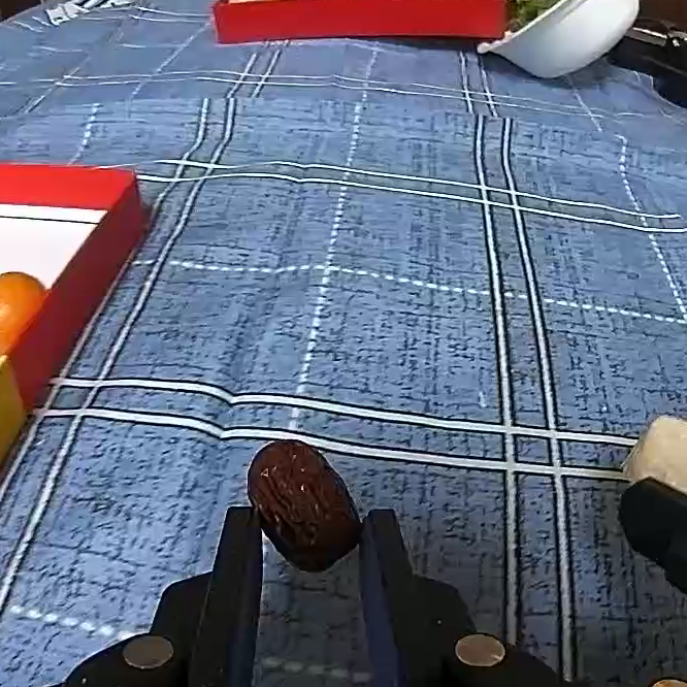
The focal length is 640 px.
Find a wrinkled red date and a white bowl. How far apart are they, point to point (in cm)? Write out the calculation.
Wrinkled red date: at (306, 513), depth ≈ 11.9 cm
White bowl: at (588, 20), depth ≈ 34.7 cm
Gap across the image ≈ 32.4 cm
Depth gap = 34.7 − 11.9 = 22.8 cm
Straight-line distance = √(gap across the image² + depth gap²) = √(32.4² + 22.8²) = 39.6 cm
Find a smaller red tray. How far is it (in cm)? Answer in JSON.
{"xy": [347, 10], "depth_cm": 43.8}
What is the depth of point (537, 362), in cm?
21.9
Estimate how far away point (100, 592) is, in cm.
16.0
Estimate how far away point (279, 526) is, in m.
0.12
